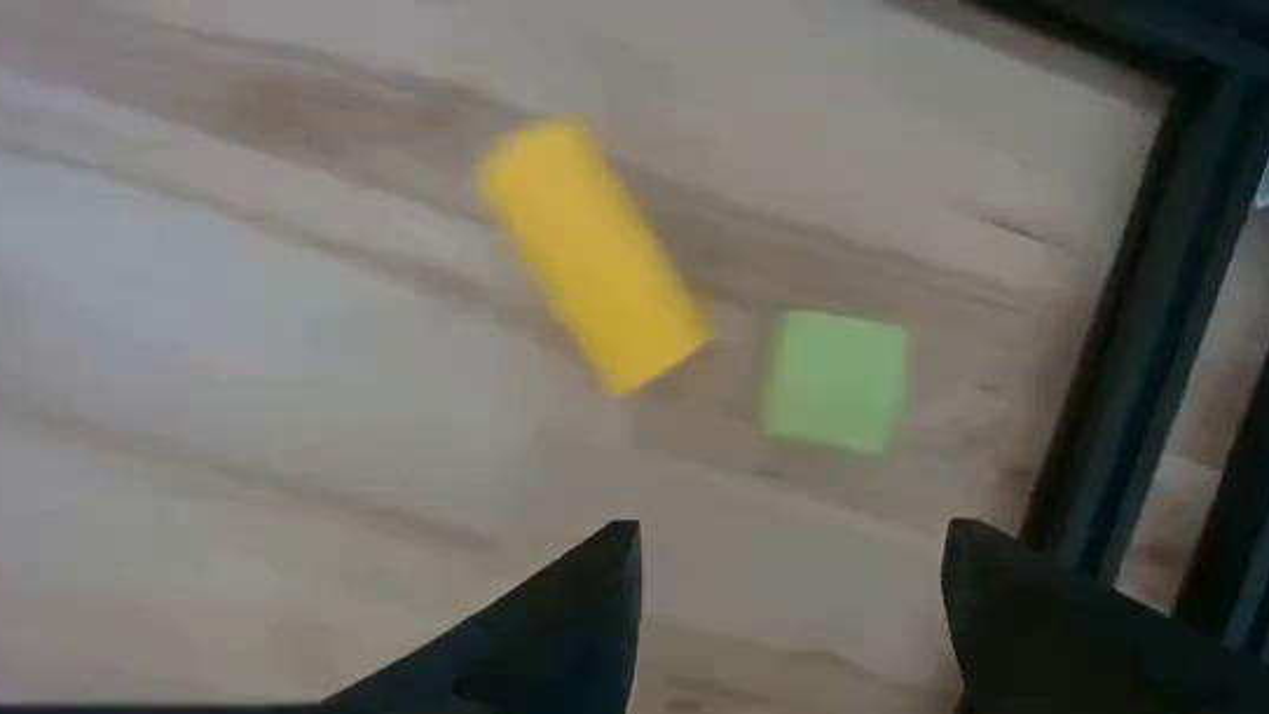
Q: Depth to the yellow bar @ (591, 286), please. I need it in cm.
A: 17.2
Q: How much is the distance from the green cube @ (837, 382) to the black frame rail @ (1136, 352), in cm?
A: 8.5
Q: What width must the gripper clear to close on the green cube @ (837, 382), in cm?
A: 3.2
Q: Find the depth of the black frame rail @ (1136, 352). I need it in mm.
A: 198
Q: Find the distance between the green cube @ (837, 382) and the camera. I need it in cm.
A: 17.8
